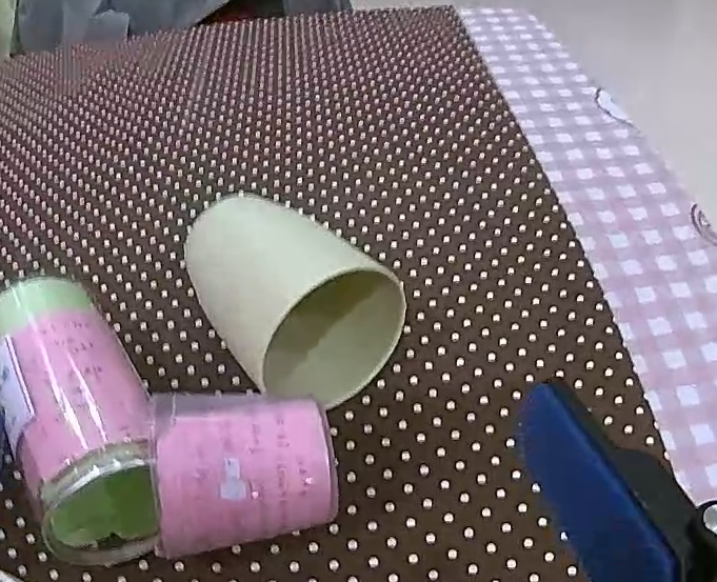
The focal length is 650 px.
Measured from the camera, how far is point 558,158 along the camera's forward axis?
446mm

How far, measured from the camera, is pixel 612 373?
30.9 cm

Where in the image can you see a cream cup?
(294,304)

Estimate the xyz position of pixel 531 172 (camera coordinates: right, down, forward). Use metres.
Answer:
(0.118, -0.077, 0.425)

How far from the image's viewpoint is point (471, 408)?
30.6cm

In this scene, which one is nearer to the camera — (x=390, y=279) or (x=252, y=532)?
(x=252, y=532)

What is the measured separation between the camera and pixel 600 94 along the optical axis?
20.10 inches

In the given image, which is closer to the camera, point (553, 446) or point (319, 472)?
point (553, 446)

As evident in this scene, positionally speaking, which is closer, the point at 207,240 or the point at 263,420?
the point at 263,420

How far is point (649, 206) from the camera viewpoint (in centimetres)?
40.4

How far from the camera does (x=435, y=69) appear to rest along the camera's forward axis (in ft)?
1.787

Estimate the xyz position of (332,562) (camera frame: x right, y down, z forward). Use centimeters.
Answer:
(-0.8, 11.3, 25.5)

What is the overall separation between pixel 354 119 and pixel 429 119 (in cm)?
5.9

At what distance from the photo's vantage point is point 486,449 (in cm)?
28.9

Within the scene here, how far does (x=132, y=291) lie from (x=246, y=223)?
11.2 centimetres

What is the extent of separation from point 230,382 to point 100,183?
0.223m

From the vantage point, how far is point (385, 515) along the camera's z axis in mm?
270

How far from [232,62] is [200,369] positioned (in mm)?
374
